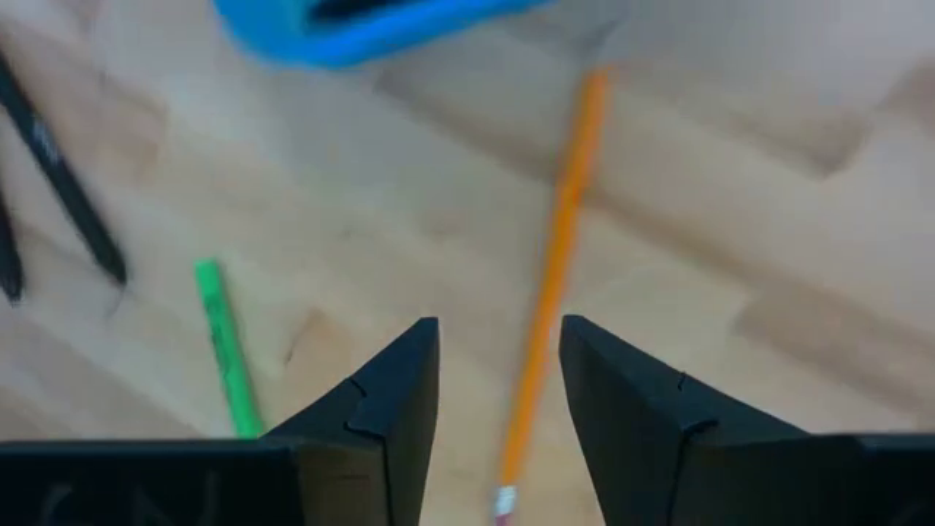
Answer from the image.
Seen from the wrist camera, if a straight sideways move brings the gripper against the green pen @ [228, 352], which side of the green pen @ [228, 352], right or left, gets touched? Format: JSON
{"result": "right"}
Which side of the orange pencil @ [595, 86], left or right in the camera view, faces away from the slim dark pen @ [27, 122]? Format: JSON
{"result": "right"}
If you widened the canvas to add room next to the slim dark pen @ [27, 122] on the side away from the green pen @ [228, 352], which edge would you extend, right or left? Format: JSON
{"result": "left"}
